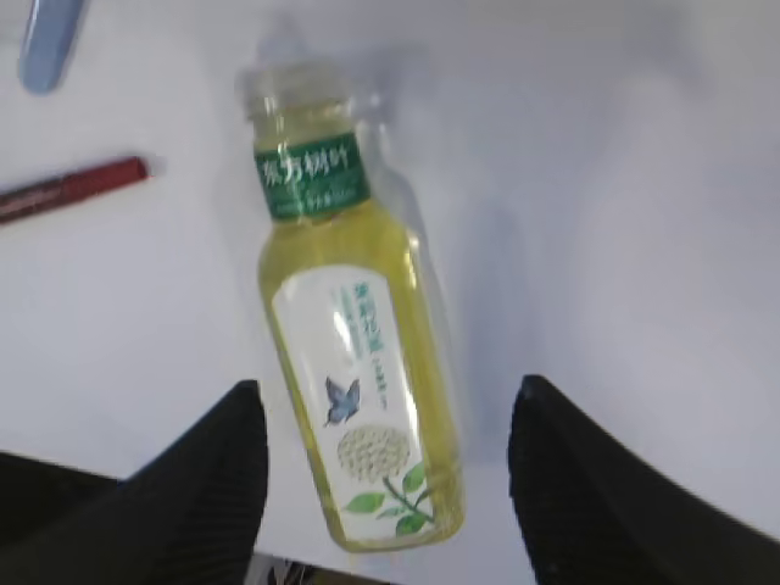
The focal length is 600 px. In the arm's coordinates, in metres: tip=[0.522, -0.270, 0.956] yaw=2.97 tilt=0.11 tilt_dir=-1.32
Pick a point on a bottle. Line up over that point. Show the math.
Bottle: at (351, 316)
Going straight down, the gripper lands at: (393, 242)
Gap right in the image ~ -0.015 m
Gap up in the image ~ -0.024 m
Image right, in the arm's axes = (cos(yaw), sin(yaw)) = (cos(2.97), sin(2.97)) = (-0.985, 0.171)
Image up, in the arm's axes = (-sin(yaw), cos(yaw)) = (-0.171, -0.985)
Move = gap right * image right + gap up * image up = -0.015 * (-0.985, 0.171) + (-0.024) * (-0.171, -0.985) = (0.019, 0.021) m
Goal = tip + move = (0.522, -0.270) + (0.019, 0.021) = (0.541, -0.249) m
Length of the move = sqrt(0.019**2 + 0.021**2) = 0.028 m
Lined up before the move (within 0.02 m)? 0.028 >= 0.02, so no
